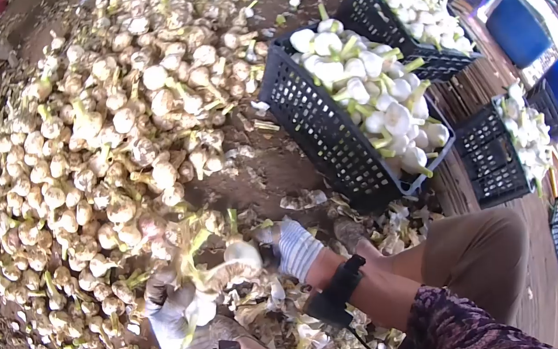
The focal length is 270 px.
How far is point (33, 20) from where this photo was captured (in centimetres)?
71.9

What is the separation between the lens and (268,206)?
0.667 meters

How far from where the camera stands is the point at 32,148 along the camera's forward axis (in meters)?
0.423

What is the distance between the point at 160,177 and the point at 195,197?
115mm

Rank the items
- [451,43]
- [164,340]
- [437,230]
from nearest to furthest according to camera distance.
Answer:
[164,340], [437,230], [451,43]

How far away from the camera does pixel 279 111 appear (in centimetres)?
73.2

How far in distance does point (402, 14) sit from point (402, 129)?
382 mm

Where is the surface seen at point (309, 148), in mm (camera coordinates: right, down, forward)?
(83, -69, 725)

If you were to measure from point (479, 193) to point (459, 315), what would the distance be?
2.332ft

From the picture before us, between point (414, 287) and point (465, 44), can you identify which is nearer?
point (414, 287)

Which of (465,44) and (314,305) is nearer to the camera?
(314,305)

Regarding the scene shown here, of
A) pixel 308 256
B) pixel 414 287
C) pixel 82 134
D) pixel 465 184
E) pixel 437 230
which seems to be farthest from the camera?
pixel 465 184

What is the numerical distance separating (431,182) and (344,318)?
656mm

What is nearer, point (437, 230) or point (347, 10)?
point (437, 230)

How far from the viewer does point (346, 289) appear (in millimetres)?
341

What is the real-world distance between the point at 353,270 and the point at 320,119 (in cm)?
37.0

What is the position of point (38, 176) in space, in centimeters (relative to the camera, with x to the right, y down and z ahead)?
(-53.0, -1.1, 42.5)

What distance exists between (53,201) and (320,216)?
2.123 feet

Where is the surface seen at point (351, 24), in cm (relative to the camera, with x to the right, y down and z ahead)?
(23.4, -45.4, 71.6)

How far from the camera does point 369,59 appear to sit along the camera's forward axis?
52.1 centimetres

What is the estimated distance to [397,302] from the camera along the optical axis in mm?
306

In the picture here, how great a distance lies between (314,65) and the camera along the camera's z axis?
1.751 ft

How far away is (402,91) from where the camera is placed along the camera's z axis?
0.529 meters
